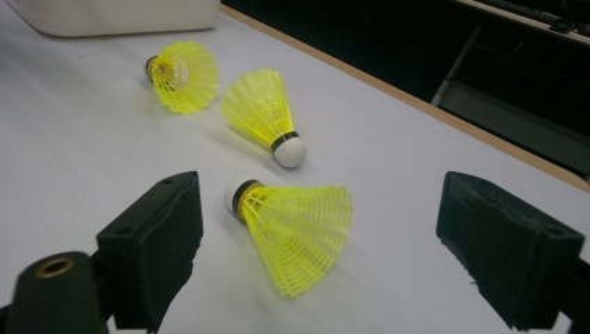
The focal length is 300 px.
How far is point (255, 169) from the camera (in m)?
0.247
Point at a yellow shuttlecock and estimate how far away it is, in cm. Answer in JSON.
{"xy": [306, 249], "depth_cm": 19.2}
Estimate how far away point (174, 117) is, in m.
0.276
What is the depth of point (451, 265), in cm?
21.6
